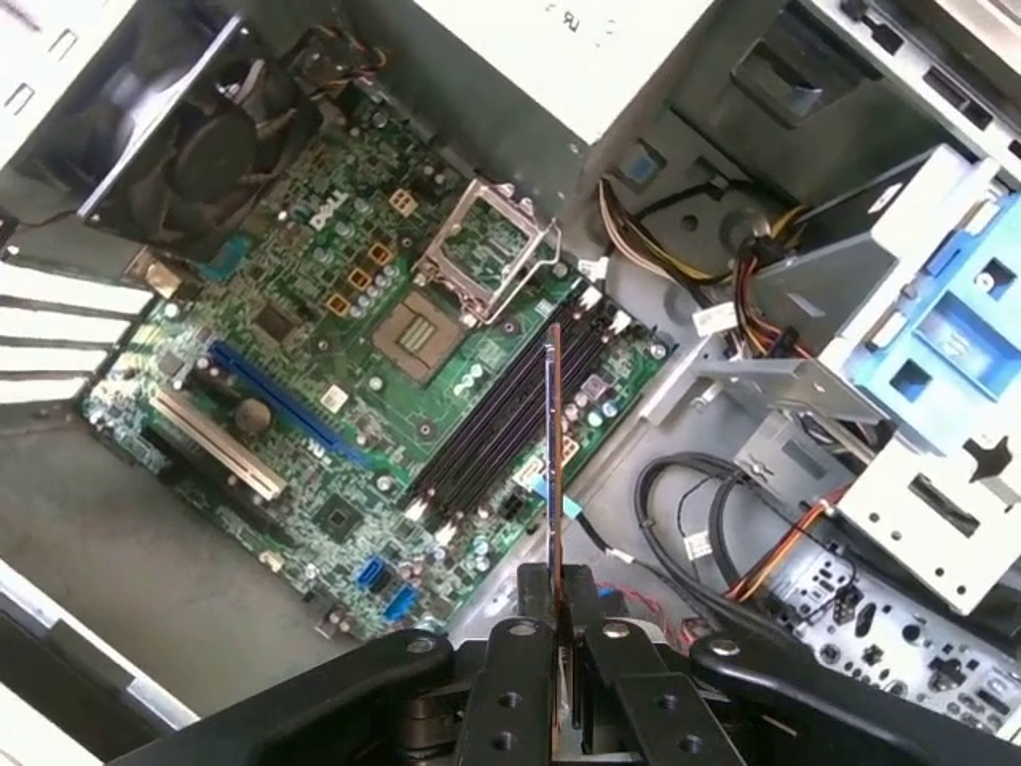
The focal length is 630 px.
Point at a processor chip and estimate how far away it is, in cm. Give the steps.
Location: (417, 335)
Opposite edges: (391, 314), (446, 359)
Size in the image = sqrt((446 - 391)^2 + (359 - 314)^2) = 71 px
Real size: about 3.9 cm
Distance = focal length * real size / size in the image = 630 * 3.9 / 71 = 34.6 cm
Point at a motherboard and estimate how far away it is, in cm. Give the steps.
Location: (339, 399)
Opposite edges: (239, 542), (527, 207)
Size in the image = sqrt((527 - 239)^2 + (542 - 207)^2) = 442 px
Real size: about 24.8 cm
Distance = focal length * real size / size in the image = 630 * 24.8 / 442 = 35.3 cm
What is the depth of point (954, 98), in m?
0.205
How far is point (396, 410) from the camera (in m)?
0.358
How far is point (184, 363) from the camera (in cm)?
35.8
